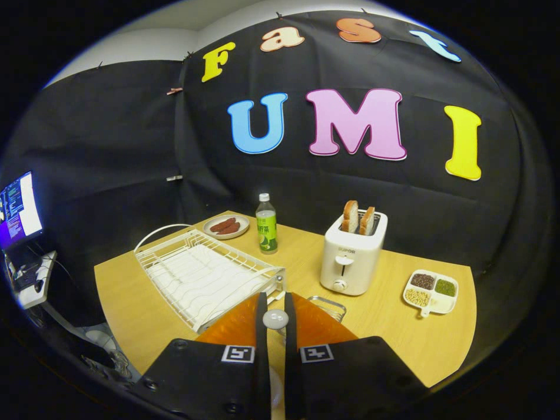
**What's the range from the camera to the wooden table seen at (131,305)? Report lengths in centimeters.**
33.5 centimeters

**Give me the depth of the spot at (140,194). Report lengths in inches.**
34.0 inches

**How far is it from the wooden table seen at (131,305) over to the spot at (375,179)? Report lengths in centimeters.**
87.6 centimeters

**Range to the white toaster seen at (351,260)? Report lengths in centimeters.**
34.4 centimeters

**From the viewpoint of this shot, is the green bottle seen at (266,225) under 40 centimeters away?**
no

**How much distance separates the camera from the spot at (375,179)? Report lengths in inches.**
23.6 inches

